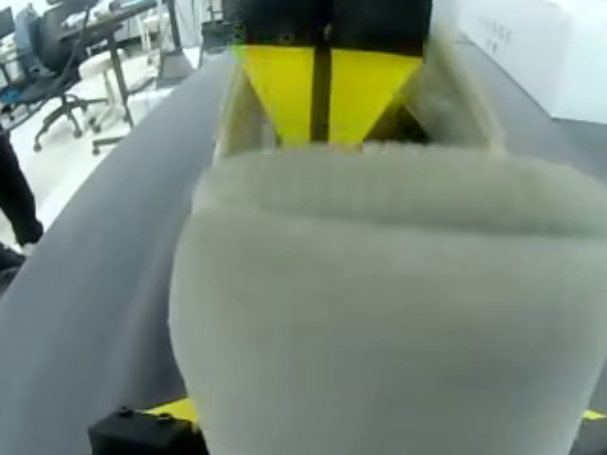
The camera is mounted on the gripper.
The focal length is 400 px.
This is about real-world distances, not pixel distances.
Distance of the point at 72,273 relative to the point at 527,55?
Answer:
16.9 inches
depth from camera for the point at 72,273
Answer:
8.1 inches
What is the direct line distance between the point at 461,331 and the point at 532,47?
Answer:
15.4 inches
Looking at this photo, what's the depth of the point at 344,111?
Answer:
3.6 inches
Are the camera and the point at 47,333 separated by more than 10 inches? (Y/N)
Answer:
N
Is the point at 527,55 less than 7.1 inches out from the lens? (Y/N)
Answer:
N
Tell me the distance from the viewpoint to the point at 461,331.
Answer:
1.7 inches
